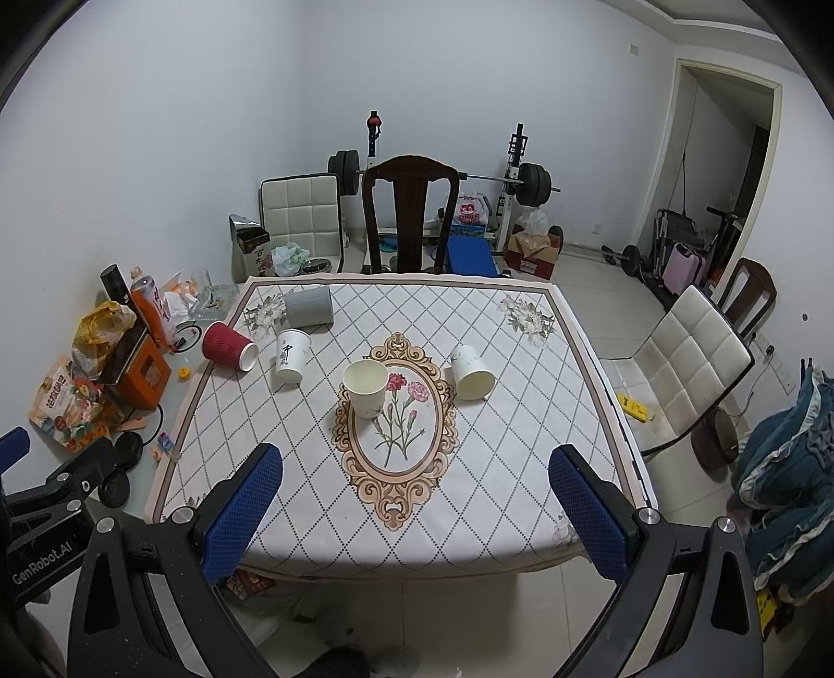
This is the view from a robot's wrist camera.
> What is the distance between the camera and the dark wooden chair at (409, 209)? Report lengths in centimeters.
132.1 cm
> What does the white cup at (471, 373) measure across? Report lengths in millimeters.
64 mm
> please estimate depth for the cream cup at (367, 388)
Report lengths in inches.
19.7 in
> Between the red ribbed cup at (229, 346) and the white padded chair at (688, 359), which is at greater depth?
the white padded chair
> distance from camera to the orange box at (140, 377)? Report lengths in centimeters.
48.1 cm
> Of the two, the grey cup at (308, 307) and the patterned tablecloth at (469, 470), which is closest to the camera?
the patterned tablecloth
